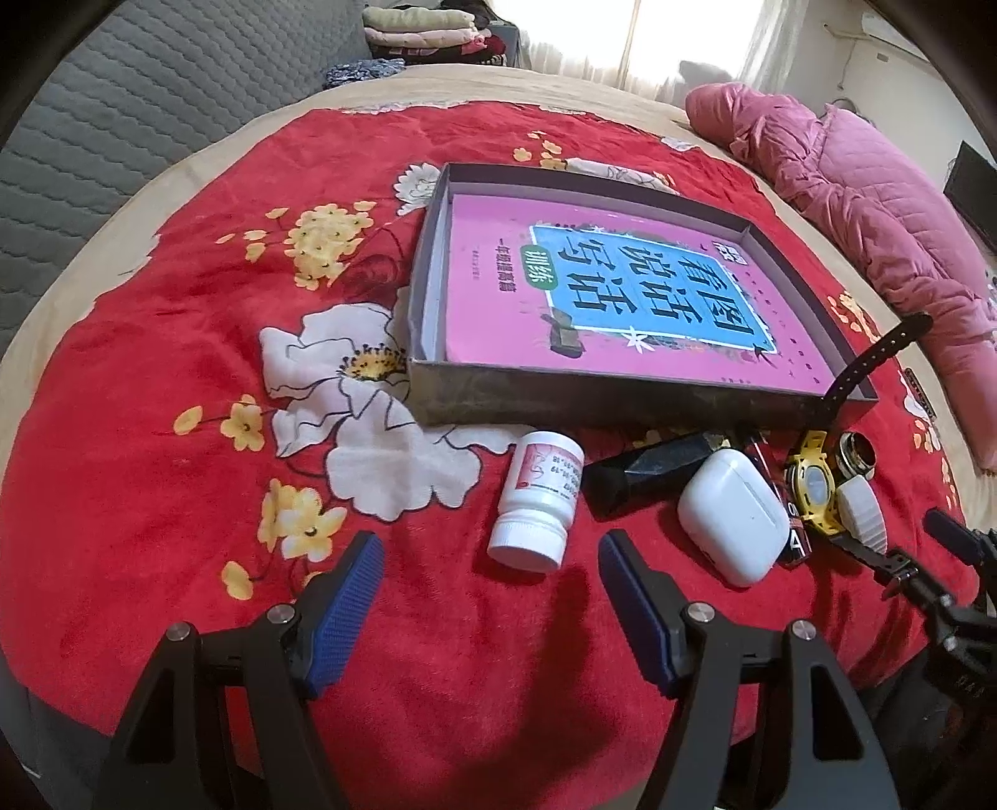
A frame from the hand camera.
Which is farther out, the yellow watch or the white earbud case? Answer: The more distant is the yellow watch.
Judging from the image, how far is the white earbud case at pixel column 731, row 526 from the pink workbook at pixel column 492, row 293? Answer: Around 6.6 inches, point to point.
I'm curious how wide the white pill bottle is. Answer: 1.0 inches wide.
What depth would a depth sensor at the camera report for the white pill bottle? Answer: About 4.9 inches from the camera.
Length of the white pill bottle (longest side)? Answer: About 2.0 inches, I think.
